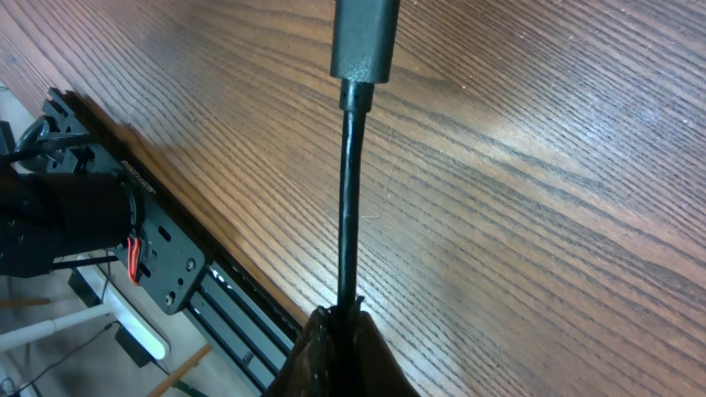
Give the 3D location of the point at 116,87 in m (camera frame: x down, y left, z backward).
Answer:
(-0.104, 0.223, -0.339)

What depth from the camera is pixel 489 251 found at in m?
0.221

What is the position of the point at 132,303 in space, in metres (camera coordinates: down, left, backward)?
(0.475, 0.963, -1.577)

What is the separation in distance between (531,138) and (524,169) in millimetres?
18

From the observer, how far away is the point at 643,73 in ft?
0.612

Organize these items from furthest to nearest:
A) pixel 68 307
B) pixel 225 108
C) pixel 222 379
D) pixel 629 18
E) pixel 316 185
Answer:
pixel 68 307, pixel 222 379, pixel 225 108, pixel 316 185, pixel 629 18

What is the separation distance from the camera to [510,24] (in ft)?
0.684

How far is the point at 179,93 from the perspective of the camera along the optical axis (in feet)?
1.013

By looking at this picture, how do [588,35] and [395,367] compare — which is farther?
[588,35]

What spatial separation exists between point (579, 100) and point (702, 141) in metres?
0.059

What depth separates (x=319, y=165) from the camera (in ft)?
0.859

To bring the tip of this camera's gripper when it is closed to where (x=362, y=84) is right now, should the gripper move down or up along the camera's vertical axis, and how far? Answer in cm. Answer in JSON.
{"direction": "up", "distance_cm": 5.9}

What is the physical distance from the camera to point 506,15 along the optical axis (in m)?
0.209

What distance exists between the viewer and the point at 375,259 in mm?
250

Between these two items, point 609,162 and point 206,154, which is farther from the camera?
point 206,154

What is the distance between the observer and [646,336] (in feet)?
0.635

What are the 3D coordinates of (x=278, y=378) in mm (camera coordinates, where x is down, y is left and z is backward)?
(31, 12, -60)

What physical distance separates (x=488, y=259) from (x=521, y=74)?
0.369 ft

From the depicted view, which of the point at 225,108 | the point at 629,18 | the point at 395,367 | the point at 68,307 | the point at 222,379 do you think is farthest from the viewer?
the point at 68,307

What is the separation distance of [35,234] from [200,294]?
11.8cm

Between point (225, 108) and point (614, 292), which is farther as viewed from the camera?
point (225, 108)

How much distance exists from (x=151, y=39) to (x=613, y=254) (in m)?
0.386

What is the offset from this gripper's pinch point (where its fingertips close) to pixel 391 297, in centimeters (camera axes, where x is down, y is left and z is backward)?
(3.5, -2.9, -15.3)

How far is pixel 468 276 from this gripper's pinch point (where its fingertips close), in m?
0.153

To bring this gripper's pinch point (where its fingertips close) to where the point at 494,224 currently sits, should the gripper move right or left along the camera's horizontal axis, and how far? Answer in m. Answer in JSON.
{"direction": "right", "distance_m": 0.089}

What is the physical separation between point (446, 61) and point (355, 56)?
0.551 ft

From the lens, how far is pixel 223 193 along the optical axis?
0.976ft
